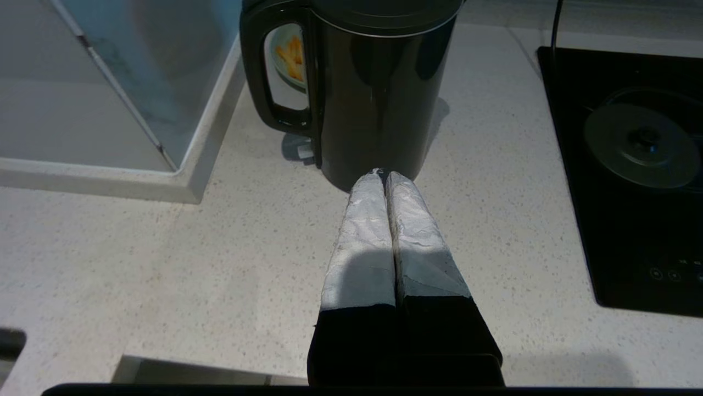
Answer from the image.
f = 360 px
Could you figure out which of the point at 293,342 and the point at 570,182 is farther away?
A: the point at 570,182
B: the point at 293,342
A

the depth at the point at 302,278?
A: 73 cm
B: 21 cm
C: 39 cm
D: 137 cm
C

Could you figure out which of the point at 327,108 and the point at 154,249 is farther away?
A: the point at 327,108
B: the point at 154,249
B

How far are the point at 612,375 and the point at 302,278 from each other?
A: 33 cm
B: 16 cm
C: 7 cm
A

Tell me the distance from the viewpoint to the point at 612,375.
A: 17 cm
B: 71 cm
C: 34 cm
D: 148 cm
C

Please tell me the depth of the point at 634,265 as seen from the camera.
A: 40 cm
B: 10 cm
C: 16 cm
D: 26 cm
A

